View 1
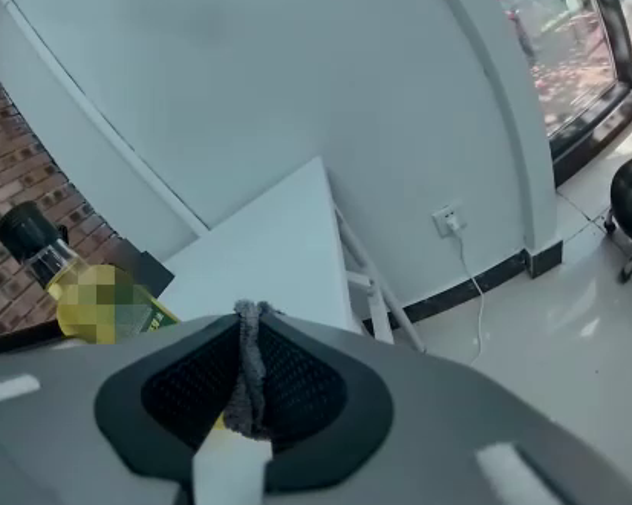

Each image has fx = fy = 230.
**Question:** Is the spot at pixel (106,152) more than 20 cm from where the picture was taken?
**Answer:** yes

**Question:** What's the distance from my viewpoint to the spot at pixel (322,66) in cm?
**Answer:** 37.1

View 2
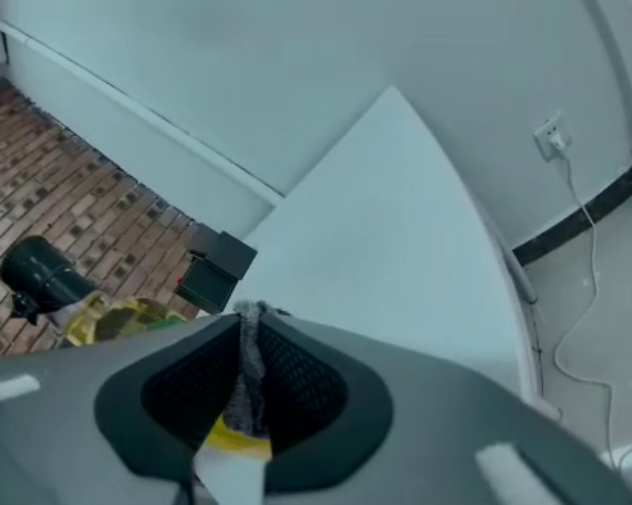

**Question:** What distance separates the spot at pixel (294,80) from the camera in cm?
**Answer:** 38.9

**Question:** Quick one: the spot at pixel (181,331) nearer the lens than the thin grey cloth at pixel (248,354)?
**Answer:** yes

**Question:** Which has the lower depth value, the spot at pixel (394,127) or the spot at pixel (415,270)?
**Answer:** spot at pixel (415,270)

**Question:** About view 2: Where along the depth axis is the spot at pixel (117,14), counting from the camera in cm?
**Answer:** 23.5

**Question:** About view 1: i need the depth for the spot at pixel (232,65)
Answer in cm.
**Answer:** 36.0

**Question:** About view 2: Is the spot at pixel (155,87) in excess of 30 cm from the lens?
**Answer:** yes

